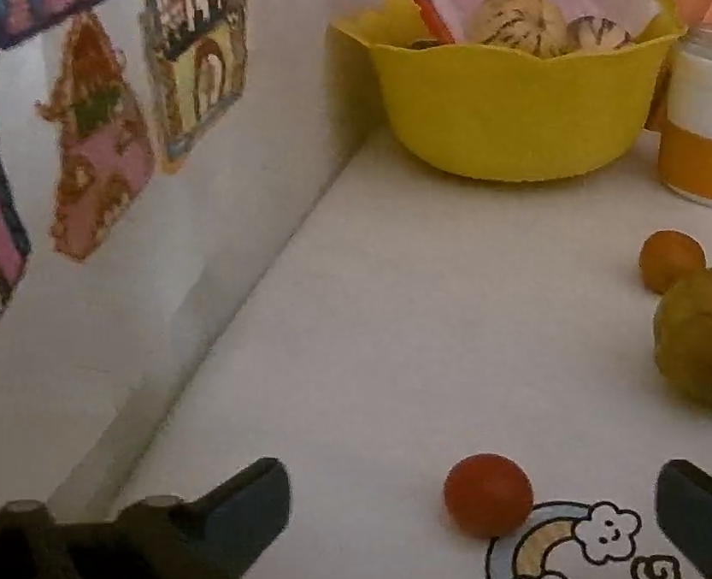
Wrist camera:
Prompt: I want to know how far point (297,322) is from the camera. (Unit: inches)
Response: 10.4in

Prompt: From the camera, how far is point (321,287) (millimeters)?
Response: 287mm

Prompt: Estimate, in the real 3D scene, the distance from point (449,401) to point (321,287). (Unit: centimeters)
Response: 9.2cm

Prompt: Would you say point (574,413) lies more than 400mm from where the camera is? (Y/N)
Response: N

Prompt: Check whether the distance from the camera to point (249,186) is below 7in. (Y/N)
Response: N

